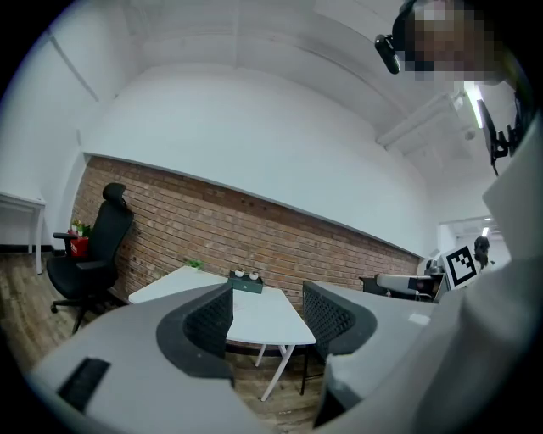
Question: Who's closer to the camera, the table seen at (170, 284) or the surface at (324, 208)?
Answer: the table seen at (170, 284)

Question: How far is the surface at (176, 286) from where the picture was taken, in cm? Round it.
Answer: 57 centimetres

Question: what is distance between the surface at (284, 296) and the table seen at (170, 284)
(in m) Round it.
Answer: 0.80 metres

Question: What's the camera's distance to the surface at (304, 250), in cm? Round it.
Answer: 114 centimetres

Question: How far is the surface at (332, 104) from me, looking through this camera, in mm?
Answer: 1105 millimetres

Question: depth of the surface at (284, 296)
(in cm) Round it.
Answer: 91 centimetres

